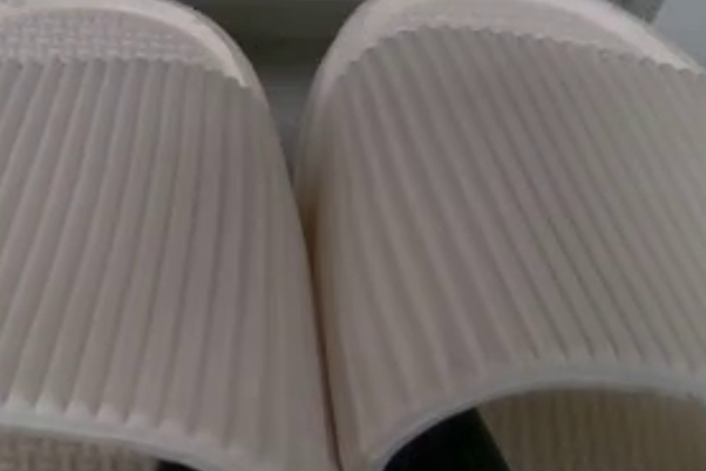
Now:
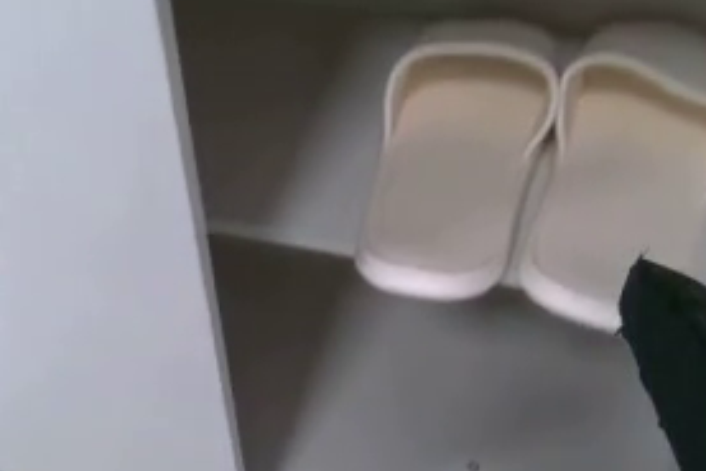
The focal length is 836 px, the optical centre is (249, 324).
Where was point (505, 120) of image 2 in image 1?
out of view
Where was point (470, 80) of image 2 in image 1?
out of view
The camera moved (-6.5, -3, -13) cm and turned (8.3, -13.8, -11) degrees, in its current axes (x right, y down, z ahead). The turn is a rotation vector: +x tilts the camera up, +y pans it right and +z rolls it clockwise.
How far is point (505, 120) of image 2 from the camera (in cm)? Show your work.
Same point in image 1: out of view, so can't triangulate
Depth by eye ≈ 43.2 cm
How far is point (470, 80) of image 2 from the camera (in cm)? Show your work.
Same point in image 1: out of view, so can't triangulate
Depth by eye ≈ 43.8 cm
